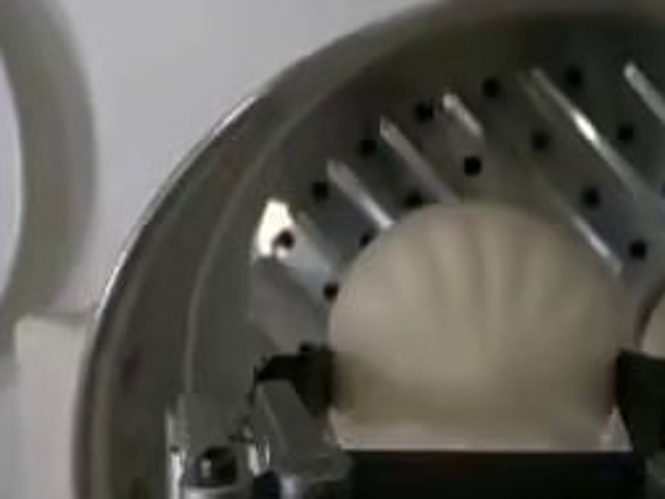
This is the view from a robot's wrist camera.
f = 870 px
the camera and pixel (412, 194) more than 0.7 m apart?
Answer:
No.
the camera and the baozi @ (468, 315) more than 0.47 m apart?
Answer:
No.
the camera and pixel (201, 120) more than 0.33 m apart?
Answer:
Yes.
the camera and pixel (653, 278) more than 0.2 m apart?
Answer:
Yes.
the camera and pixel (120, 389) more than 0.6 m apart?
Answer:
No.
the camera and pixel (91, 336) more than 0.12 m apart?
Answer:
Yes.
